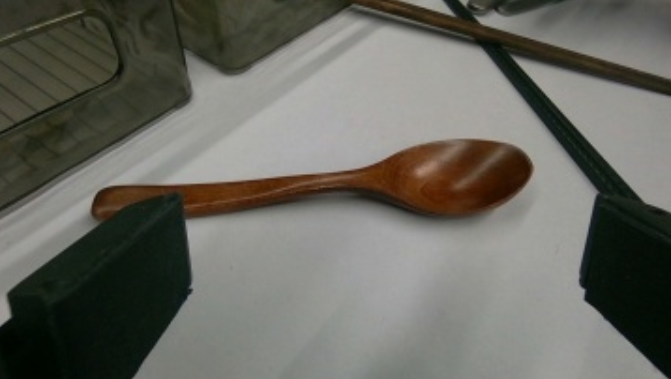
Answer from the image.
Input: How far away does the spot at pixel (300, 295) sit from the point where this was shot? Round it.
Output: 15 centimeters
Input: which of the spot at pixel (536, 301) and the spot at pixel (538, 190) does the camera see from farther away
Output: The spot at pixel (538, 190)
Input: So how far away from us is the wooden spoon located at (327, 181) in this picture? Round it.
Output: 17 centimeters
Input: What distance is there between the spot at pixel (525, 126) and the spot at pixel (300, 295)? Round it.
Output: 16 centimeters
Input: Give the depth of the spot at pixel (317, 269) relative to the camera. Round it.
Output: 16 centimeters
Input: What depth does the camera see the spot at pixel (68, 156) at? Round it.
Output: 18 centimeters
